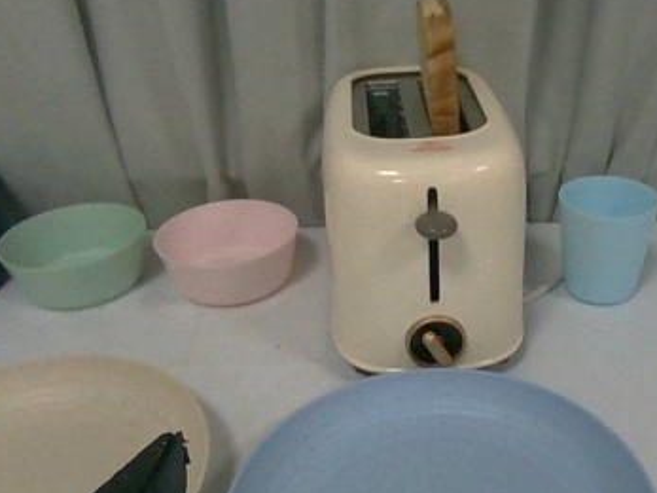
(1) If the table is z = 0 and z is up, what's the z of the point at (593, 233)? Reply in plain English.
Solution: Relative to the table, the height of the point at (593, 233) is 0.066 meters.
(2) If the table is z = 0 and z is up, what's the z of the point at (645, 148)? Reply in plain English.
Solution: The point at (645, 148) is 0.081 meters above the table.
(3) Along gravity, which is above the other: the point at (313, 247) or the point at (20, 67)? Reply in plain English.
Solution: The one that's higher is the point at (20, 67).
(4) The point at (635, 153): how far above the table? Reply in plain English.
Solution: Measured up from the table, the point at (635, 153) is at 0.077 meters.
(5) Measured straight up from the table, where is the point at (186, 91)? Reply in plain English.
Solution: Relative to the table, the height of the point at (186, 91) is 0.146 meters.
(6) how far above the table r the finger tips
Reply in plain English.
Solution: The fingertips are 0.258 meters off the table.
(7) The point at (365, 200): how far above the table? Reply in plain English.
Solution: The point at (365, 200) is 0.137 meters above the table.
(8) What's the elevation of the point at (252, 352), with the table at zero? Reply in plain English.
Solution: Relative to the table, the height of the point at (252, 352) is 0.000 meters.
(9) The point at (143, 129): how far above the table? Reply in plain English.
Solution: The point at (143, 129) is 0.111 meters above the table.
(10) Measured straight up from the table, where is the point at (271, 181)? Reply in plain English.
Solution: Measured up from the table, the point at (271, 181) is at 0.060 meters.
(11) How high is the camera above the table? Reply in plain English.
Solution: The lens's height over the table is 0.329 meters.
